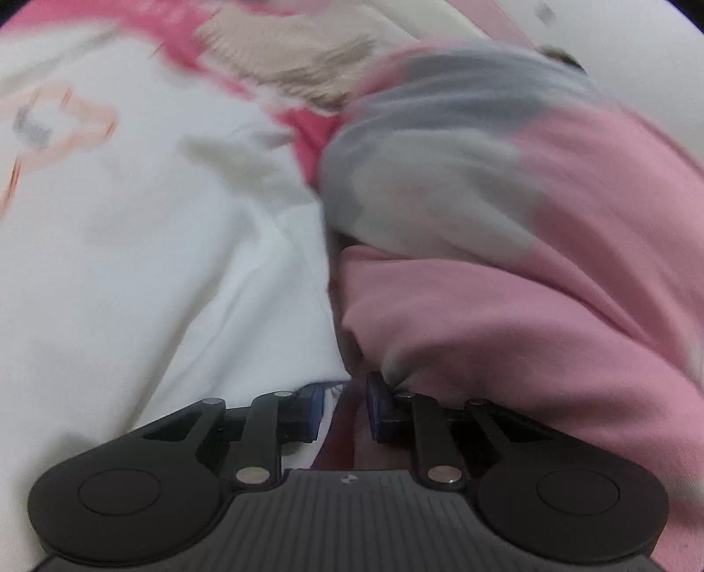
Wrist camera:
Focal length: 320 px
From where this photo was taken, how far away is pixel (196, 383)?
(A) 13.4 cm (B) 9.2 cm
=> A
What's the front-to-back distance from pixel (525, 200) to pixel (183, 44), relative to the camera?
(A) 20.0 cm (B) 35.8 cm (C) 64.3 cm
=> A
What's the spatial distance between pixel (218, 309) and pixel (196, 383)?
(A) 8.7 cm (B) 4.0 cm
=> B
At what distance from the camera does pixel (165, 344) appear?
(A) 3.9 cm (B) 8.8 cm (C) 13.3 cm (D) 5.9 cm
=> C
